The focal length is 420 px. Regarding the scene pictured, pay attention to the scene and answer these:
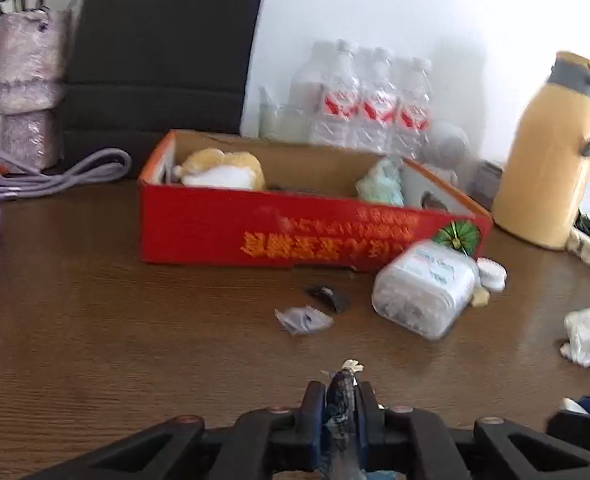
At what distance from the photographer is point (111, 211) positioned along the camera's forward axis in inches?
16.84

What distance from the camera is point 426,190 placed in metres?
0.51

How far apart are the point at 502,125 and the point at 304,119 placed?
39.1 centimetres

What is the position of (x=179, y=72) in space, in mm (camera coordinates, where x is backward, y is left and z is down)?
(-502, 154, -222)

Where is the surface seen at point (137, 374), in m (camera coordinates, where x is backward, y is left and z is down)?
(-0.222, 0.094, 0.076)

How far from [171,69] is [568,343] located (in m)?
0.56

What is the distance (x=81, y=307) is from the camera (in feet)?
0.88

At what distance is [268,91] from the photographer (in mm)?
637

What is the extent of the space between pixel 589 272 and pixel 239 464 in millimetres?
623

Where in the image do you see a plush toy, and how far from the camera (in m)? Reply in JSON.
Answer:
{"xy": [222, 168], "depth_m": 0.443}

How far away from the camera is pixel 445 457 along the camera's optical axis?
0.224ft

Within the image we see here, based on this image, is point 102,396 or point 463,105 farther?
point 463,105

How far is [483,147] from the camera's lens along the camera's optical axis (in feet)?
2.38

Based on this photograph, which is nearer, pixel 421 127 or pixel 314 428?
pixel 314 428

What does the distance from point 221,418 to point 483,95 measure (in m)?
0.71

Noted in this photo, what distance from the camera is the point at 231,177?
1.424ft

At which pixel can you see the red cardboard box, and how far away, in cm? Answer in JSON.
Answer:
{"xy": [286, 237], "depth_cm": 34.6}

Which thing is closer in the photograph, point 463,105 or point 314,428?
point 314,428

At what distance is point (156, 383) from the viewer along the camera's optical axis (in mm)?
219
